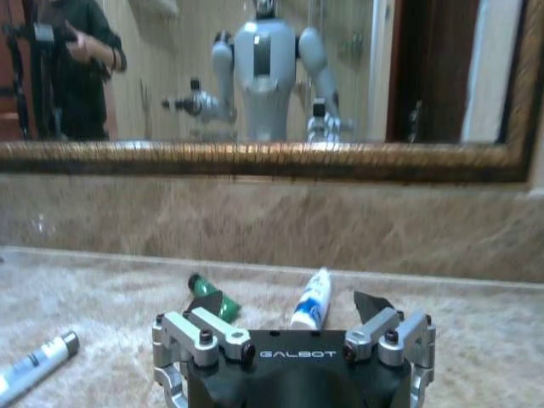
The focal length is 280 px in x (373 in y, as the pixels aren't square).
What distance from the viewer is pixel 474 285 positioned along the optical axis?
1.548 ft

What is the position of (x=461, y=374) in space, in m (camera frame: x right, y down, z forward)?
(0.221, 0.144, 0.321)

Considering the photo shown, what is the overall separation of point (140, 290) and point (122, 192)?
17.9cm

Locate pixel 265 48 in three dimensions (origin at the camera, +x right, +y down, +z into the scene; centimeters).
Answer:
(-3.5, -54.2, 123.3)

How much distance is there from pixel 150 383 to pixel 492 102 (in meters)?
0.762

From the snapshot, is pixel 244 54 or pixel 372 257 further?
pixel 244 54

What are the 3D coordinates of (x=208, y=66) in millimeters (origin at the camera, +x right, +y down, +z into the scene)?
(-587, -976, 2498)

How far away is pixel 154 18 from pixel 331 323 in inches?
103.67

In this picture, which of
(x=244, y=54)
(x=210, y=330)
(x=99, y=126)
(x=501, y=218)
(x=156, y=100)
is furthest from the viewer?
(x=156, y=100)

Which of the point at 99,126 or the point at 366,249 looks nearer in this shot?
the point at 366,249

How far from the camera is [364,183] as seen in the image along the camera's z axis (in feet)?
1.586

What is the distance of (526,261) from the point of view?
1.540 ft

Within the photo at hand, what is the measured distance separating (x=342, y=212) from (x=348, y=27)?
205.3cm

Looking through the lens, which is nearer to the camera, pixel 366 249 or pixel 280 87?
pixel 366 249

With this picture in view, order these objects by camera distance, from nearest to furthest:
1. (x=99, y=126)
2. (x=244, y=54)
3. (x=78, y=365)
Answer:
(x=78, y=365)
(x=244, y=54)
(x=99, y=126)

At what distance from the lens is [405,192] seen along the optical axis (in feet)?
1.529

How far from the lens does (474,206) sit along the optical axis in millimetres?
457

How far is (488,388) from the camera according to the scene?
0.307 m

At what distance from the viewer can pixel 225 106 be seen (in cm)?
140.7

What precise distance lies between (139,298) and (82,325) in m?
0.081

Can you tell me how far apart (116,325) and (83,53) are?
4.534ft

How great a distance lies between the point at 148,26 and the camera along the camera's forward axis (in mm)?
2277

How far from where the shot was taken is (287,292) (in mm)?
462
